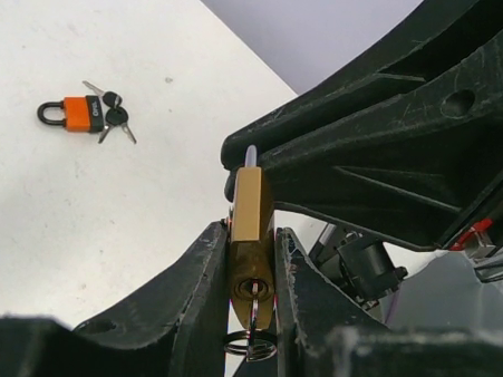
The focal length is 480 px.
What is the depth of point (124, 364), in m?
0.044
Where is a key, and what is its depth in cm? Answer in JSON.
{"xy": [117, 115], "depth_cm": 62.0}
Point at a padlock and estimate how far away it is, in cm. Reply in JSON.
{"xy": [84, 121], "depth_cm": 58.0}
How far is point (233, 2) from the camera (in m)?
0.847
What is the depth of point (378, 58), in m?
0.152
